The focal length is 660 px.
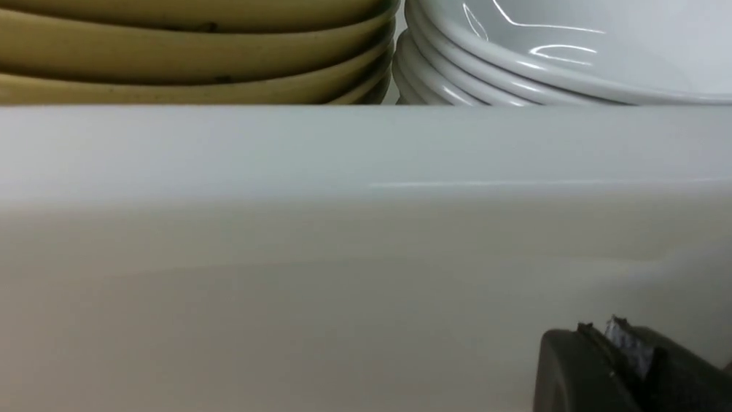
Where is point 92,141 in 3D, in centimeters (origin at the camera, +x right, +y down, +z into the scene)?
(-5.2, -1.2, 12.4)

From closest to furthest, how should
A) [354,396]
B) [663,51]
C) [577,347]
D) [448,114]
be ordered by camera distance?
[577,347] → [448,114] → [354,396] → [663,51]

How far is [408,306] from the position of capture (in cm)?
15.5

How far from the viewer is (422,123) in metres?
0.141

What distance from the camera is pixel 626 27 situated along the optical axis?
0.270m

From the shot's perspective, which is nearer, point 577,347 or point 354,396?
point 577,347

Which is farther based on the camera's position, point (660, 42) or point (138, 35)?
point (660, 42)

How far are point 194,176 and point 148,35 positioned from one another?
0.075m

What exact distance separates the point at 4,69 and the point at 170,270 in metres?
0.090

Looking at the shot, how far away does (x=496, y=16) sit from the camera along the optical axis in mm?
268

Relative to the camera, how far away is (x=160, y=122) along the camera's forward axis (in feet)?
0.429

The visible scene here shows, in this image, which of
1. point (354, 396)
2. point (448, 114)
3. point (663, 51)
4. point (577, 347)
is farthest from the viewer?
point (663, 51)

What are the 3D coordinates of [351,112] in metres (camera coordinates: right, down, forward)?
(-0.003, -0.020, 0.140)

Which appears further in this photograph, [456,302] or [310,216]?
[456,302]

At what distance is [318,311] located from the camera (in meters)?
0.151

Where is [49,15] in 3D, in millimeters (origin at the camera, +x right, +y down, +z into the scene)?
(-82, -50, 171)

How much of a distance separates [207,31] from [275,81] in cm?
2.9

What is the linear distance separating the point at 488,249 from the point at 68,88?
0.120m

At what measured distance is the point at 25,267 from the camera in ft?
0.402

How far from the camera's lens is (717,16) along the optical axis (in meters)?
0.251

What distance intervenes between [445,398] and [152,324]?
0.095 metres

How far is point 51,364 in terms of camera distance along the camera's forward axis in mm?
151

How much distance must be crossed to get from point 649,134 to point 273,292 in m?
0.089
